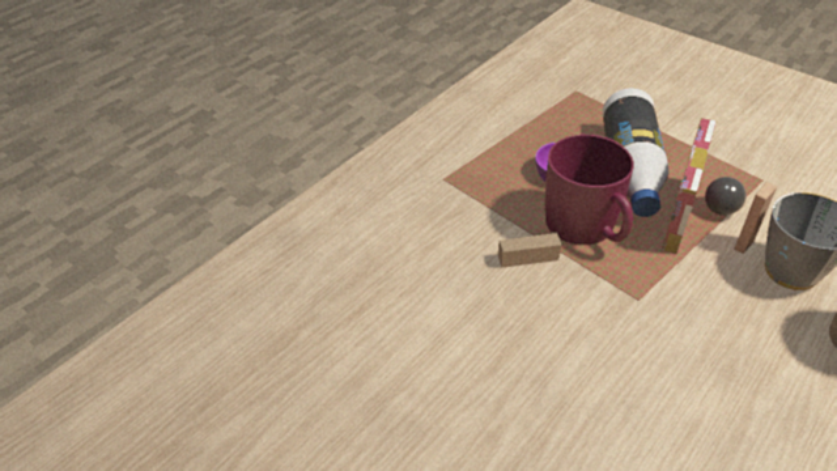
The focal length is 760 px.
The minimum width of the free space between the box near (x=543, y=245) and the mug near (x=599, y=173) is 1.3 centimeters.
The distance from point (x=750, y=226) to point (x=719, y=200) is 5.2 centimeters.
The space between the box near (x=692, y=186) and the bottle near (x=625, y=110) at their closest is 1.3 centimeters.
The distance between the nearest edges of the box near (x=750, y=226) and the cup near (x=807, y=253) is 0.7 centimeters.
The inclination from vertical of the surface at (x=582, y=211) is 3°.
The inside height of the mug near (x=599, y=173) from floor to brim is 8.2 centimeters.
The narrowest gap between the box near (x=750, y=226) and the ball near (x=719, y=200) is 2.3 centimeters.
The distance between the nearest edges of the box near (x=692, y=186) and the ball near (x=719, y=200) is 1.0 centimeters.
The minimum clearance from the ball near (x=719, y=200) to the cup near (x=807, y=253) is 4.9 centimeters.
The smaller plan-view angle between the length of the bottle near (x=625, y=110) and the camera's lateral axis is 85°.
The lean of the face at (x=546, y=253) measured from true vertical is 1°.
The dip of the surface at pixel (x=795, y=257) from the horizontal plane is 81°.
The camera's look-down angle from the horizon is 44°.
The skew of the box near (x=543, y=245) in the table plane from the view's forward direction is 81°.
